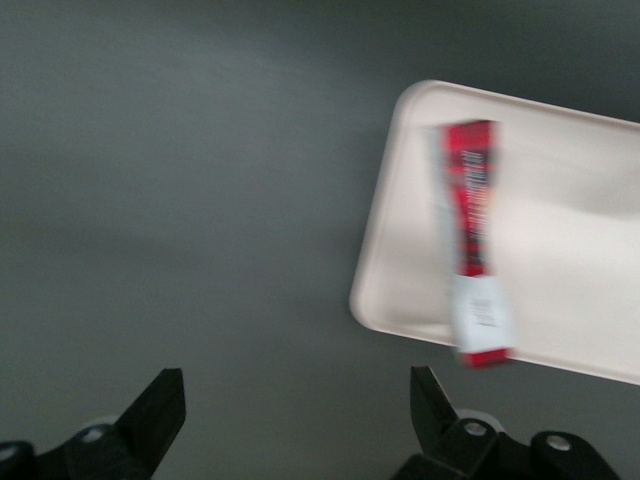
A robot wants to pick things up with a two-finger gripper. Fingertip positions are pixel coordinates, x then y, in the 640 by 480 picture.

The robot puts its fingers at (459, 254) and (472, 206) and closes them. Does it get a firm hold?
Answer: No

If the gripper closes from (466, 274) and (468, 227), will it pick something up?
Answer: No

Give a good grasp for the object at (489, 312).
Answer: [[443, 256], [491, 246]]

